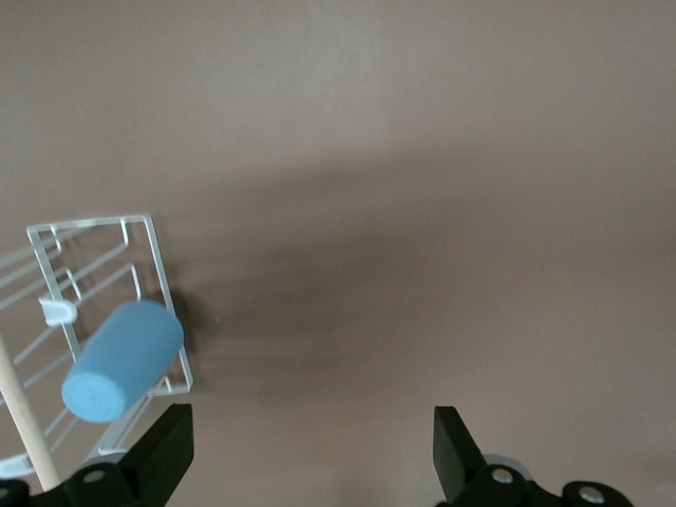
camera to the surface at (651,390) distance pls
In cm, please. 54.8 cm
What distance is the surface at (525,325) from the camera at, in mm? 511 mm
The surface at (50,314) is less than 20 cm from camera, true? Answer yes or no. no
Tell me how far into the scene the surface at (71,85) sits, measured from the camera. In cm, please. 40.7 cm
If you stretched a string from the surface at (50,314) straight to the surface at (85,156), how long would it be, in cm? 19.1 cm
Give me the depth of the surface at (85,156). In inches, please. 17.0 in
